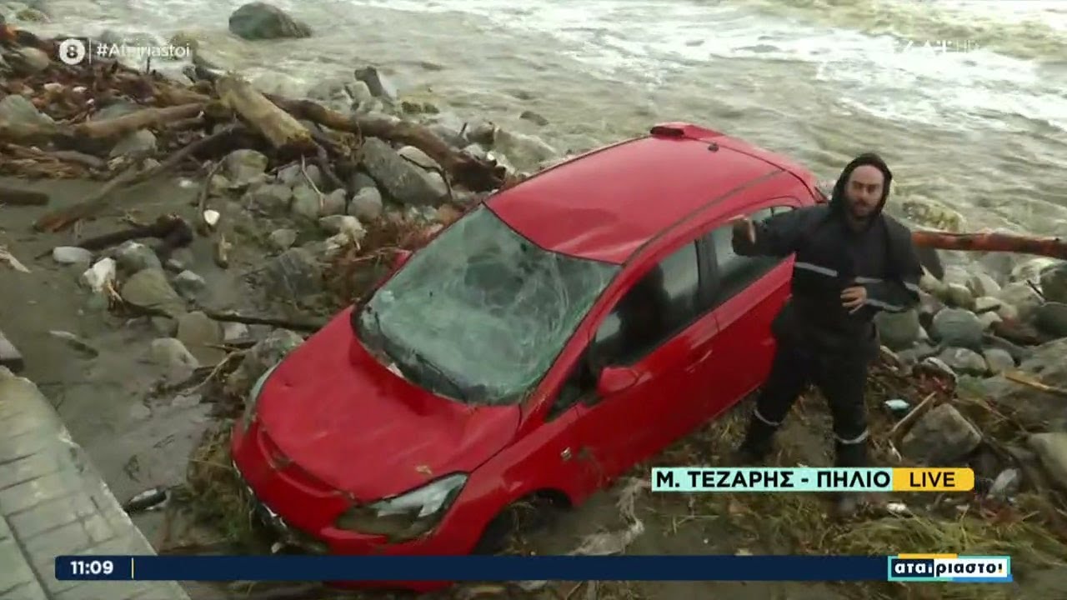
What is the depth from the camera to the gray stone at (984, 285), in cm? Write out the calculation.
Edges: (969, 284), (999, 284)
Physical size across the view ~ 29.4 cm
Size in pixels = 999 - 969 = 30 px
Focal length ~ 920 px
Distance from the camera = focal length * physical size / size in pixels = 920 * 29.4 / 30 = 901.6 cm
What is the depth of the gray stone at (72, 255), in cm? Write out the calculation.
Edges: (51, 255), (92, 255)
Physical size across the view ~ 35.0 cm
Size in pixels = 92 - 51 = 41 px
Distance from the camera = focal length * physical size / size in pixels = 920 * 35.0 / 41 = 785.4 cm
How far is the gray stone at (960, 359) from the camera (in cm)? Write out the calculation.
Edges: (941, 352), (987, 370)
Physical size across the view ~ 38.5 cm
Size in pixels = sqrt((987 - 941)**2 + (370 - 352)**2) = 49 px
Distance from the camera = focal length * physical size / size in pixels = 920 * 38.5 / 49 = 722.9 cm
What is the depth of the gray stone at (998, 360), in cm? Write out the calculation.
Edges: (984, 360), (1014, 360)
Physical size across the view ~ 23.3 cm
Size in pixels = 1014 - 984 = 30 px
Distance from the camera = focal length * physical size / size in pixels = 920 * 23.3 / 30 = 714.5 cm
